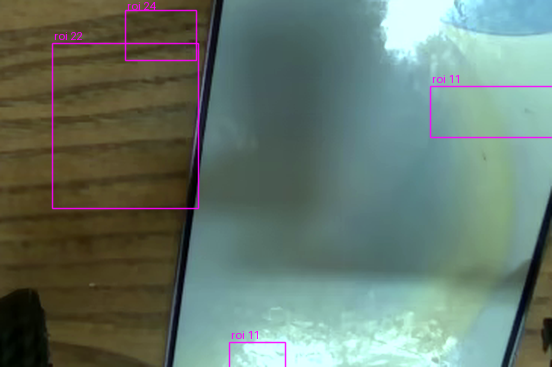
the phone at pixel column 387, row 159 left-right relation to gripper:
right
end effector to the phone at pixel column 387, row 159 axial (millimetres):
18
